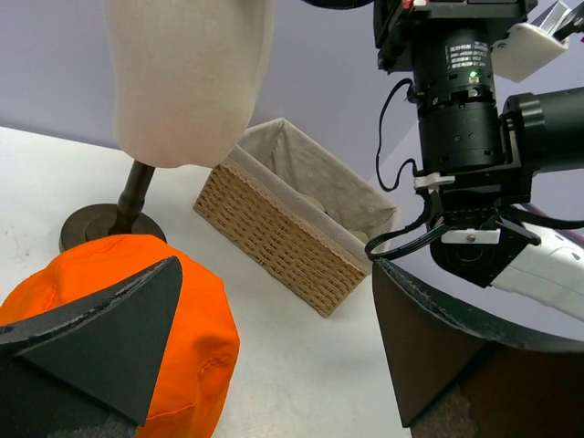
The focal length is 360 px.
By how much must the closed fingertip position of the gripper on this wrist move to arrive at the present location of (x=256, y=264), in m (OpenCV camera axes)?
(-0.060, 0.064, 0.559)

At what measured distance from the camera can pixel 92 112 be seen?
67.0cm

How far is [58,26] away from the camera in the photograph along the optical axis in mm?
554

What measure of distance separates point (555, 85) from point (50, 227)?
1.002 m

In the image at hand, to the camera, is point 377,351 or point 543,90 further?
point 543,90

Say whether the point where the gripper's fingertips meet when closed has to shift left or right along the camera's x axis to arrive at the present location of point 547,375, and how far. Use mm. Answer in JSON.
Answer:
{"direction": "right", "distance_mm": 40}

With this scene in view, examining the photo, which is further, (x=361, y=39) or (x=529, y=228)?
(x=361, y=39)

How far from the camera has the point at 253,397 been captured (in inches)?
20.04

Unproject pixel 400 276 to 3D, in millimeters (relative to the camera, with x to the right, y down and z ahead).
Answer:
(36, 18, 118)

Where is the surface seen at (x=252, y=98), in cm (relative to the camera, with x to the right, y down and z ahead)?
(-4.0, -13.2, 37.9)

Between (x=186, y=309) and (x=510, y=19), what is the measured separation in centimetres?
31.4

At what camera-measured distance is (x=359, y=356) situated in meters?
0.676

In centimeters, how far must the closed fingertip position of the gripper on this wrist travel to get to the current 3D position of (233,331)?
16.1

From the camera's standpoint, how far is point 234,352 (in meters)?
0.290

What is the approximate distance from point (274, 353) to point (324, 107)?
0.580m

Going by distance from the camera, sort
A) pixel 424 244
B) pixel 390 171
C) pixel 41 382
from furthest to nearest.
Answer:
pixel 390 171 → pixel 424 244 → pixel 41 382

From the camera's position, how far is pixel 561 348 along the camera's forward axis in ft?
0.193

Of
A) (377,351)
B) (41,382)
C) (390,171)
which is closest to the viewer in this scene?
(41,382)

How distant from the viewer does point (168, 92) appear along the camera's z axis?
1.129 feet

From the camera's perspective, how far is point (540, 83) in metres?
0.783

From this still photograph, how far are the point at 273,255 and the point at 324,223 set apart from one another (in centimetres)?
13.4

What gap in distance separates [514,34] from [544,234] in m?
0.157

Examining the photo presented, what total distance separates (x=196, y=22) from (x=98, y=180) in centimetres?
44.1

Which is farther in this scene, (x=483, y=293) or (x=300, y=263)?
(x=483, y=293)

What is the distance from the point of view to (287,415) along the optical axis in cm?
51.6

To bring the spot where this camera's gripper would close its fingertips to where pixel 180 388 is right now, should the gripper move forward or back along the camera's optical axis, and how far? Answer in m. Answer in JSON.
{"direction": "forward", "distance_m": 0.094}

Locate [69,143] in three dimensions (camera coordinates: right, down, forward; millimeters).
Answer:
(-417, -150, 673)
